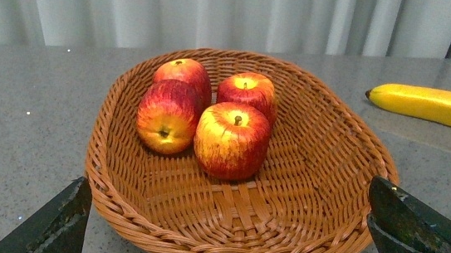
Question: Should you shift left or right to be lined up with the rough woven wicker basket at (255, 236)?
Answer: Right

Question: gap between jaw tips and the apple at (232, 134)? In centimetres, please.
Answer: Approximately 17.8 cm

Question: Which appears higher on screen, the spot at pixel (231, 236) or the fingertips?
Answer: The fingertips

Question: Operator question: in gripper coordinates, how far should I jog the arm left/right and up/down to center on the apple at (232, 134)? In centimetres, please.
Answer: 2.3 cm to the right, 8.6 cm down

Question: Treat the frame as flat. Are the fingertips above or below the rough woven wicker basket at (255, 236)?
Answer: Above

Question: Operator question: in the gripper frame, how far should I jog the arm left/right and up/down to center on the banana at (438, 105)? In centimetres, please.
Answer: 30.3 cm to the right, 13.3 cm down

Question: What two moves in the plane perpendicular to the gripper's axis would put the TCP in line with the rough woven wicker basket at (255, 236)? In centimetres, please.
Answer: 3.8 cm to the right, 14.0 cm down

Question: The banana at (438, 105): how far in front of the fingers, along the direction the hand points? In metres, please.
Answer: Approximately 0.291 m

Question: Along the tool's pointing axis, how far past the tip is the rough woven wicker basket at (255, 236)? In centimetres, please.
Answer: Approximately 9.4 cm

